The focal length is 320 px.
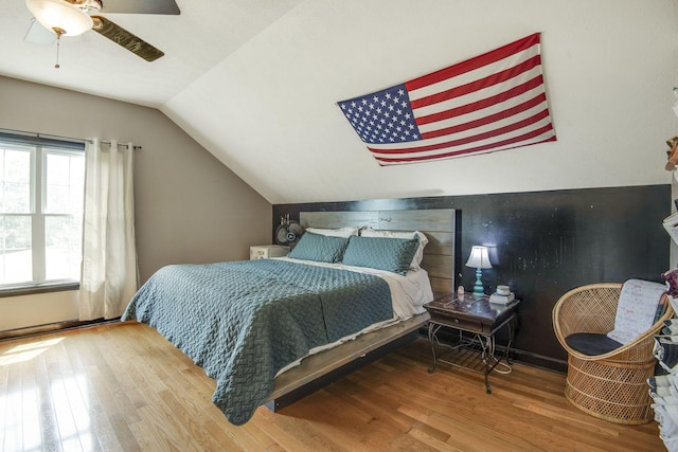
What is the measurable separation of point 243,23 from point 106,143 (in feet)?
7.80

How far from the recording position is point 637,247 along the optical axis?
218 centimetres

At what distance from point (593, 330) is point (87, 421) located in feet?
10.8

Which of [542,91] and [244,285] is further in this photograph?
[244,285]

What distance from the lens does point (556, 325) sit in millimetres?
2221

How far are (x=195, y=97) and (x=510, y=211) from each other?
3.25 meters

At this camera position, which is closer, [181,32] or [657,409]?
[657,409]

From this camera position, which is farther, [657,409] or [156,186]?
[156,186]

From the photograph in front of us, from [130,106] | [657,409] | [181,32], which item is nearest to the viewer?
[657,409]

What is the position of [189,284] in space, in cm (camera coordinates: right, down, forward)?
(-113, 44, 245)

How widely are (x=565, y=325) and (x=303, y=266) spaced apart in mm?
2233

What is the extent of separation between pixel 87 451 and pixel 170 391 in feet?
1.89

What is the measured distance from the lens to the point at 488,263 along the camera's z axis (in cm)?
270

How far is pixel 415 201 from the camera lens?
11.1 feet

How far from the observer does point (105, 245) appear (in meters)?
3.47

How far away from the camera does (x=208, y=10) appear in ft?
6.67

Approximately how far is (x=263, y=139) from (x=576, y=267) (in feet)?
10.3

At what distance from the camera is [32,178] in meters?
3.25

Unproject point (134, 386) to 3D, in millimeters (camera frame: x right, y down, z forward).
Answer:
(-1421, 1116, 2242)

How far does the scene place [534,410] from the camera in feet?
6.56

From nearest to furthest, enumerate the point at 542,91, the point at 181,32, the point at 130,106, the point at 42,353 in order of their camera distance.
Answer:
the point at 542,91
the point at 181,32
the point at 42,353
the point at 130,106

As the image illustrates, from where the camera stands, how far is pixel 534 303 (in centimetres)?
262

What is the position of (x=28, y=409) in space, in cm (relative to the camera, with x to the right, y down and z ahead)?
(-190, 112, 198)
